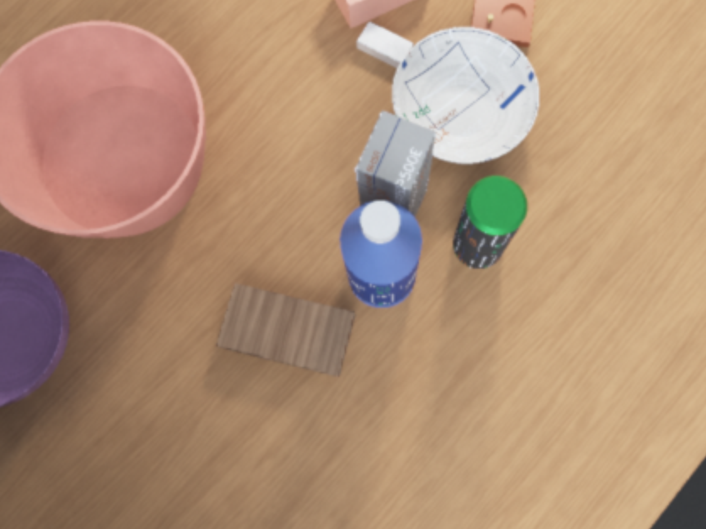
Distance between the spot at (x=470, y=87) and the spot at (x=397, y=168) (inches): 8.9
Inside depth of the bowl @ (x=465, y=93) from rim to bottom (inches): 1.5
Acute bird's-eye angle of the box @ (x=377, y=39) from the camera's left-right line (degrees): 30
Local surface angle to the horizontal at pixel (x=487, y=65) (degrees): 36
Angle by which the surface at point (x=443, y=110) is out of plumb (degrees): 89
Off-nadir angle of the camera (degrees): 14
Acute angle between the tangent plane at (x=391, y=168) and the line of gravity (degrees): 90
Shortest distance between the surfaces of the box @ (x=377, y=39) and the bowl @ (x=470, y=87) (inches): 0.7
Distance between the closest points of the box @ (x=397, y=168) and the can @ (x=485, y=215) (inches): 1.8
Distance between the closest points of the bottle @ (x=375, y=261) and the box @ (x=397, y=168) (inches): 0.4
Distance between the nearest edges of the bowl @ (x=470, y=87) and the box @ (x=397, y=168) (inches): 0.9
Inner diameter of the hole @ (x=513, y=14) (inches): 1.1
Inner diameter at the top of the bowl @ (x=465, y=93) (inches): 5.8
